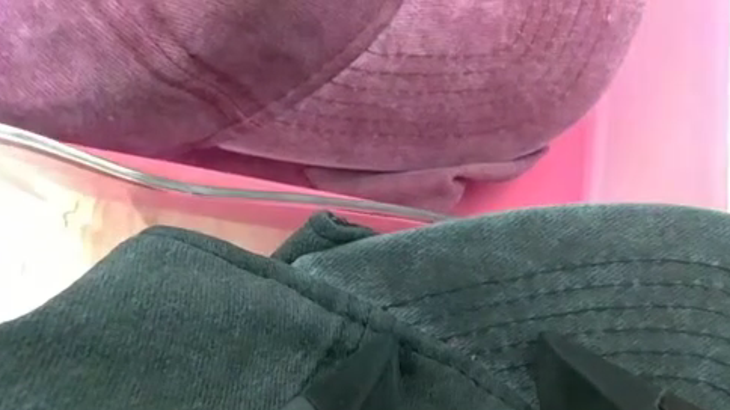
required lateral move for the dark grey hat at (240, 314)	left
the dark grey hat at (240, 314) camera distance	96 millimeters
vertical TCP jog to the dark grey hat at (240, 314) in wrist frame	15 millimeters up
